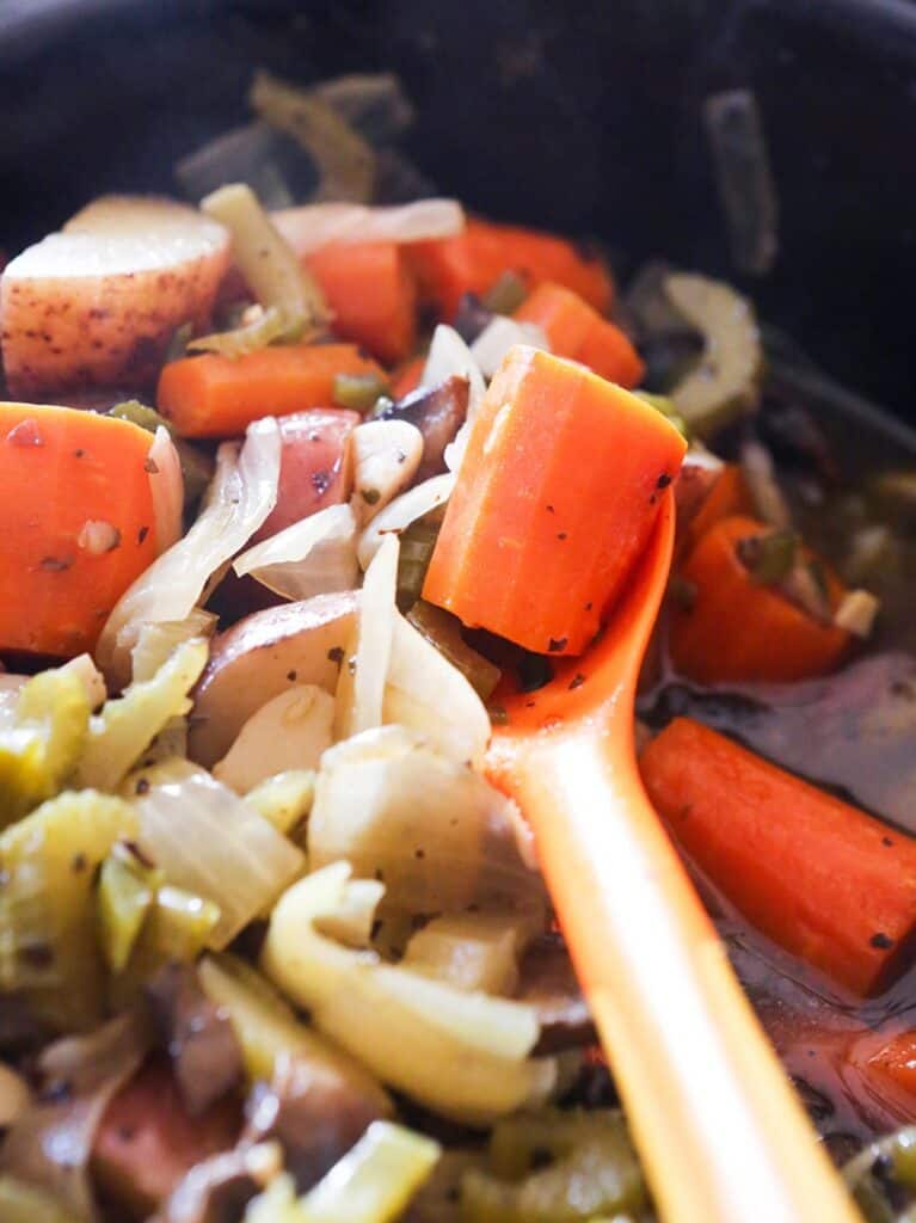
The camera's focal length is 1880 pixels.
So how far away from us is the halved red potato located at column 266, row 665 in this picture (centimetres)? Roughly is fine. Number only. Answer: 26
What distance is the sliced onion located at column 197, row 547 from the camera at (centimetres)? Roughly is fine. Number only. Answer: 28
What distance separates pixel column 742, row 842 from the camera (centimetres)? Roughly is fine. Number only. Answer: 29
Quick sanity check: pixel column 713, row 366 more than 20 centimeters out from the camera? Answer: Yes.
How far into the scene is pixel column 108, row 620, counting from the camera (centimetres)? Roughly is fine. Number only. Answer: 28
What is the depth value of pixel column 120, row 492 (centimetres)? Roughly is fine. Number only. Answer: 28
